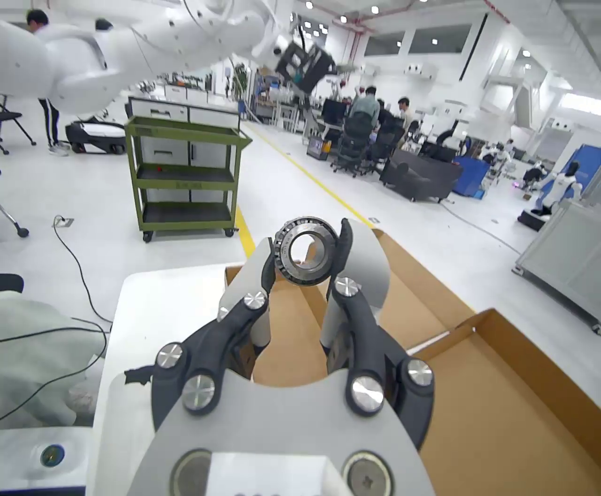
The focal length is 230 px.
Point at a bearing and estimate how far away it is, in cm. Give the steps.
Position in the image: (283, 255)
Edges: (296, 284), (310, 216)
Apparent span = sqrt((310 - 296)^2 + (284 - 216)^2) = 69 px
Actual span: about 4.0 cm
Depth = focal length * actual span / apparent span = 230 * 4.0 / 69 = 13.3 cm
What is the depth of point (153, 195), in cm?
179.2
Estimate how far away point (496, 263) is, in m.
2.35
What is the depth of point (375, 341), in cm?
7.1
